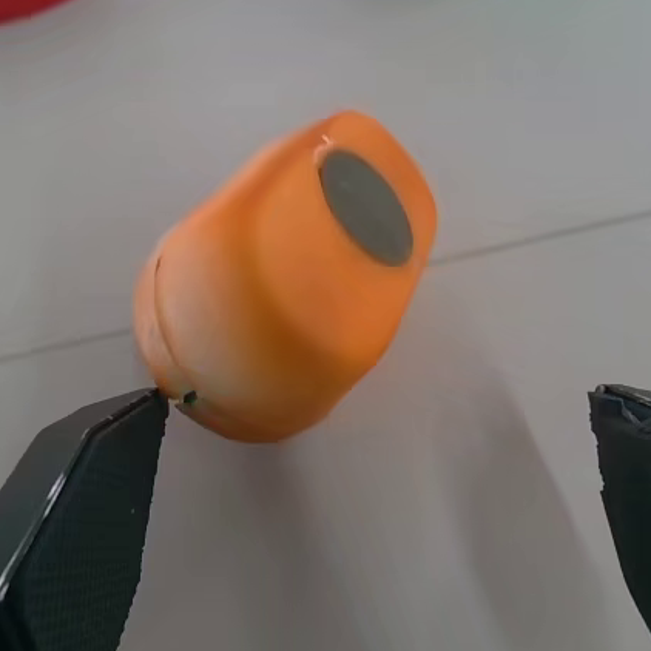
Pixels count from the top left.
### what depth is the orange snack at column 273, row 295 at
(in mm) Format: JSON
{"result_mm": 87}

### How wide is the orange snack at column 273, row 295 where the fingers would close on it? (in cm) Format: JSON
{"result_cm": 3.8}

